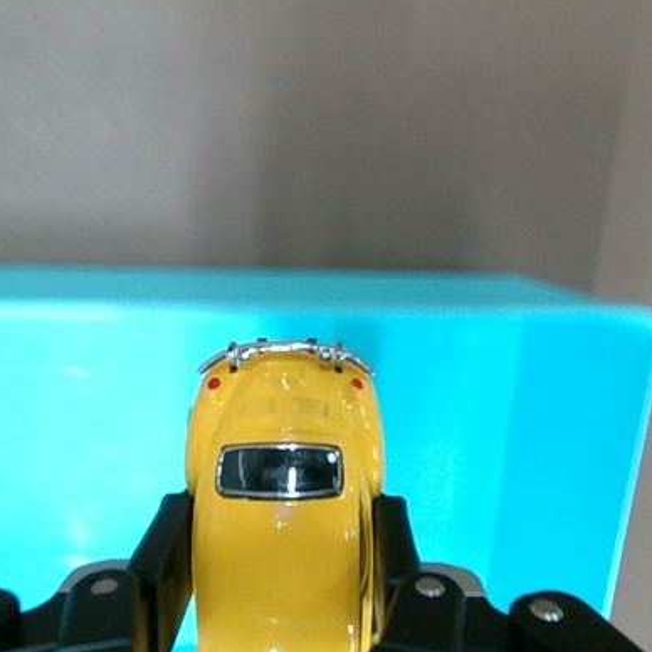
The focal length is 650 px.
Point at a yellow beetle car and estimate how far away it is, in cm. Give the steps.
Position in the image: (283, 454)
Edges: (194, 511), (370, 511)
Span in pixels = 370 − 194 = 176 px
True span ≈ 3.8 cm
Distance from the camera = focal length × true span / span in pixels = 650 × 3.8 / 176 = 14.0 cm
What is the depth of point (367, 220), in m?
0.33
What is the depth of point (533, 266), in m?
0.35
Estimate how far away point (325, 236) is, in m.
0.33
